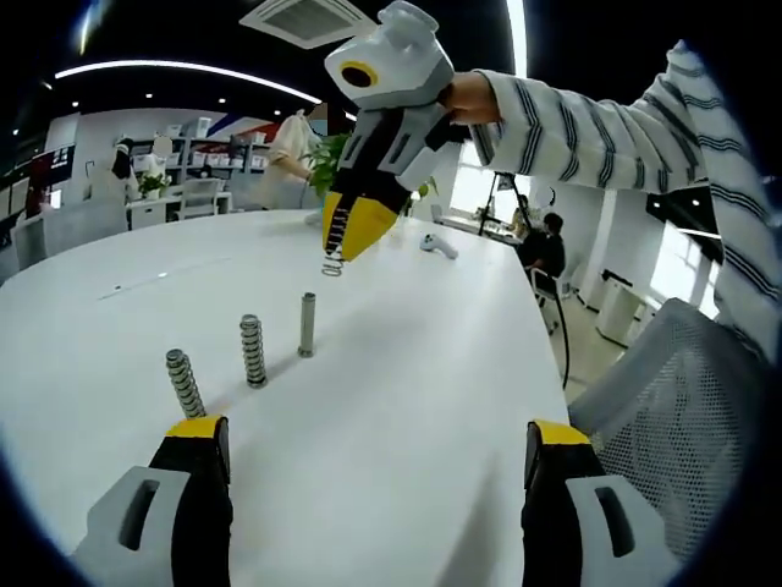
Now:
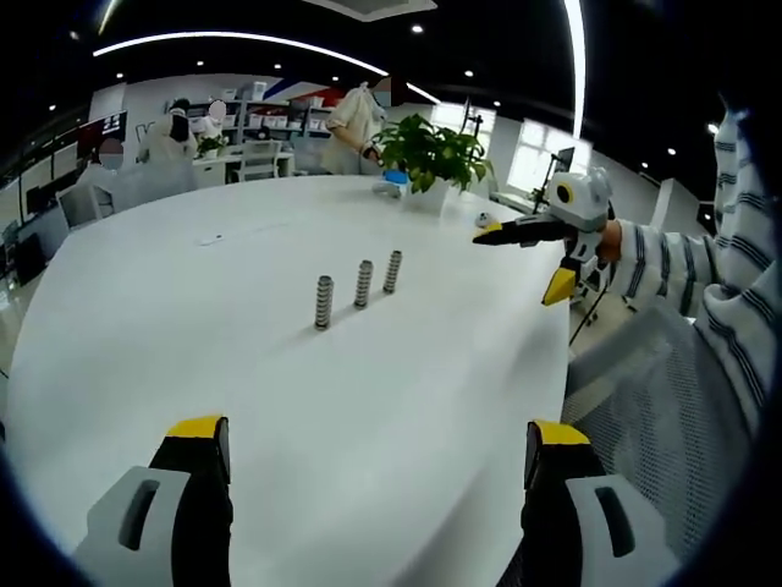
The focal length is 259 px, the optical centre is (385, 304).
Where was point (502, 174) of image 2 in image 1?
[445, 197]
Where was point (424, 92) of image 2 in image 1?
hidden
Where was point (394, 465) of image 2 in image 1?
out of view
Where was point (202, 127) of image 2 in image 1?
[146, 166]
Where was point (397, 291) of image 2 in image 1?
[318, 349]
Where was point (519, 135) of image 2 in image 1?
[460, 156]
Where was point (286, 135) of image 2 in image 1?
[228, 173]
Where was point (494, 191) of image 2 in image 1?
[438, 215]
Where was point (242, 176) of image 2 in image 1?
[182, 217]
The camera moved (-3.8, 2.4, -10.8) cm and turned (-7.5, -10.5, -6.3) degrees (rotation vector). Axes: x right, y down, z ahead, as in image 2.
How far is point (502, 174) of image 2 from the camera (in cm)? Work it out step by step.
Match in image 1: (445, 197)
Lens distortion: too large to triangulate
Depth ≈ 464.8 cm
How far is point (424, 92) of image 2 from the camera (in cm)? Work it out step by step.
Match in image 1: hidden, so can't triangulate
Depth ≈ 445.9 cm
